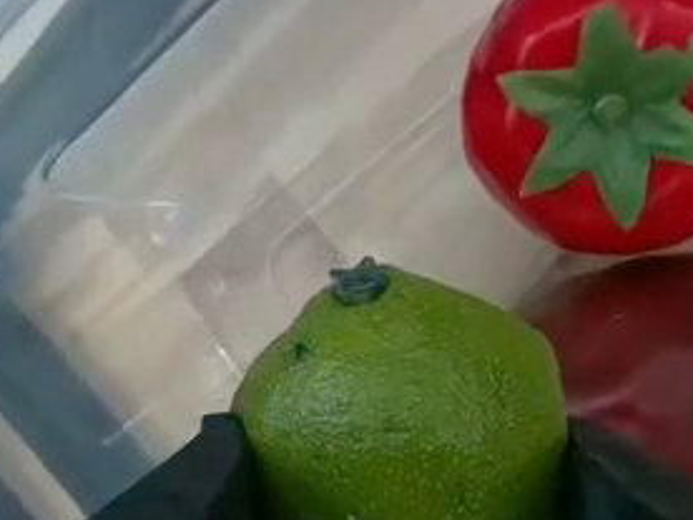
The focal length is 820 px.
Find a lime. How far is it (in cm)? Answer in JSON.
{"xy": [397, 460], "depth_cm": 8.8}
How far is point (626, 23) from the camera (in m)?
0.17
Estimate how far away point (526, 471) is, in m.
0.09
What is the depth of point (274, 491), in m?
0.09
